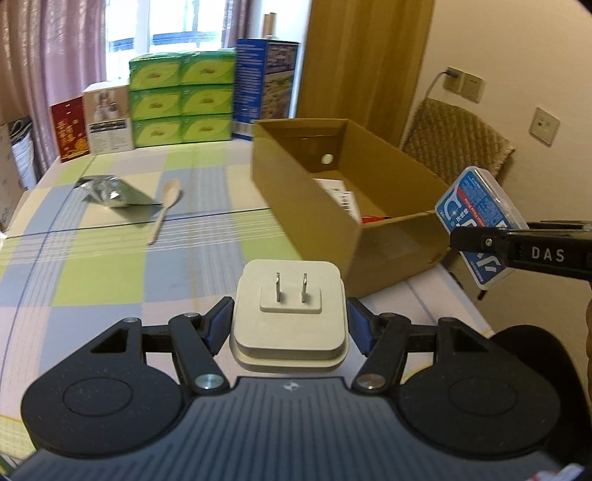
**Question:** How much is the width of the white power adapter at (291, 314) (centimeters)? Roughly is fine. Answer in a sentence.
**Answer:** For the white power adapter at (291, 314), the width is 5 centimetres.

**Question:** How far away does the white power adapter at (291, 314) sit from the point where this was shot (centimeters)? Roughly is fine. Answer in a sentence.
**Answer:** From the viewpoint of this photo, the white power adapter at (291, 314) is 13 centimetres away.

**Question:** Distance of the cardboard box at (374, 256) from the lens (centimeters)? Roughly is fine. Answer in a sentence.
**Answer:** From where the picture was taken, the cardboard box at (374, 256) is about 30 centimetres away.

